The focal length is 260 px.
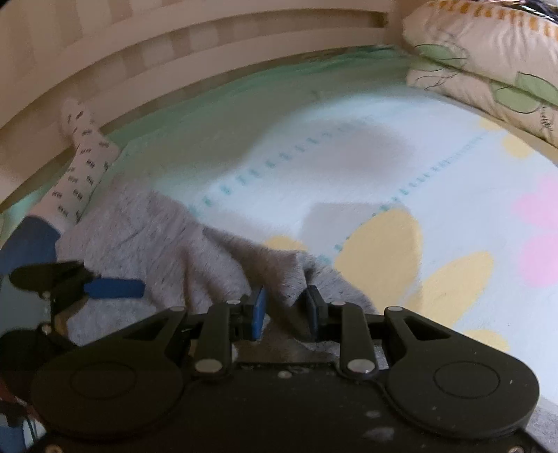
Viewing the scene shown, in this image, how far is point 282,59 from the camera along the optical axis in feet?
2.083

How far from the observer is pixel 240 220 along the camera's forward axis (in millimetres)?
283

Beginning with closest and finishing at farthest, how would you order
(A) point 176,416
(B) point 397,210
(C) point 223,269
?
(A) point 176,416 < (C) point 223,269 < (B) point 397,210

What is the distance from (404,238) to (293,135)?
249mm

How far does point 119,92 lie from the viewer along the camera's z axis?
462mm

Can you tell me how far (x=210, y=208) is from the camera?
0.304 m

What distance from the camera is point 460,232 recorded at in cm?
22.1

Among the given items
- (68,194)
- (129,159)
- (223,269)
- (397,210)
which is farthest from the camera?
(129,159)

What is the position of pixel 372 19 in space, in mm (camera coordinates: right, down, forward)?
(323, -773, 666)

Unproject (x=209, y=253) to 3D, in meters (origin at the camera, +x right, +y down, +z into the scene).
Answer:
(-0.054, 0.017, 0.180)

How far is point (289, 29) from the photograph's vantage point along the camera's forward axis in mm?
588

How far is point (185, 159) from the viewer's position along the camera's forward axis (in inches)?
15.79

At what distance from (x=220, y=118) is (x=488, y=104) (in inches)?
22.40

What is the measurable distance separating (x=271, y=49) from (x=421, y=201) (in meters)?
0.606

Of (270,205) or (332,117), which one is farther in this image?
(332,117)

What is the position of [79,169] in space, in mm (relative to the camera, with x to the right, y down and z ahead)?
(-376, -110, 350)

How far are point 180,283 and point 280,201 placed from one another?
6.09 inches

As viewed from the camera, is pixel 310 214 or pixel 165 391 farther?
pixel 310 214

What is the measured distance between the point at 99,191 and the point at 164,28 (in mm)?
423

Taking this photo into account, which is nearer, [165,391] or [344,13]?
[165,391]

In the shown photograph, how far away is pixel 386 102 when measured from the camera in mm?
436

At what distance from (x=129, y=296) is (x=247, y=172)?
22.6 cm

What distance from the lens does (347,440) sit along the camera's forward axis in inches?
1.32
